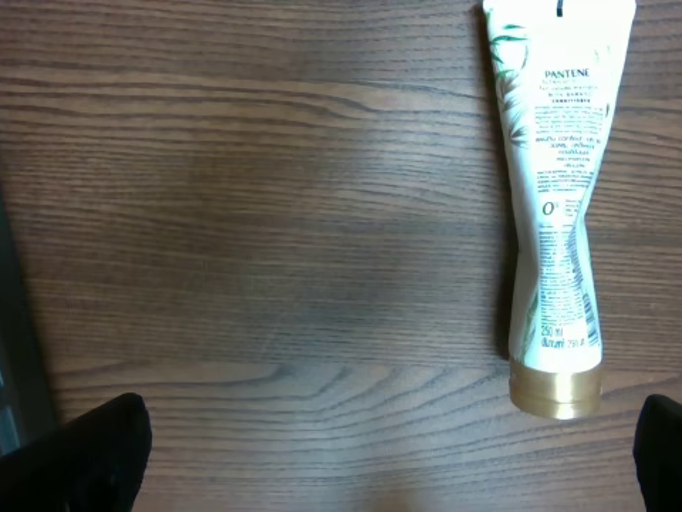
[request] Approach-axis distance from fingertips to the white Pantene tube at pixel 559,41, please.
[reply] approx. 17.4 cm
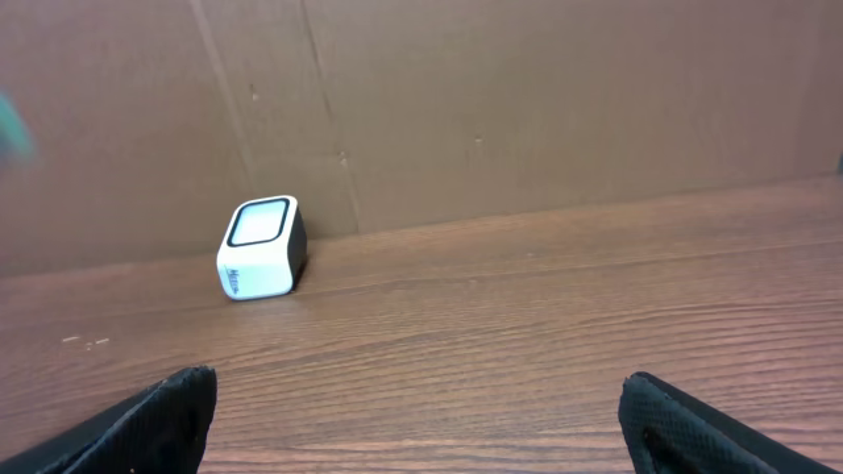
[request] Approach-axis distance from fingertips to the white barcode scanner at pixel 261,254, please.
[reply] approx. 37.7 cm
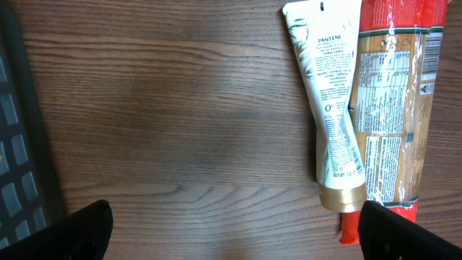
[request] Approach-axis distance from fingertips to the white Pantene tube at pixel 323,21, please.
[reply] approx. 17.3 cm
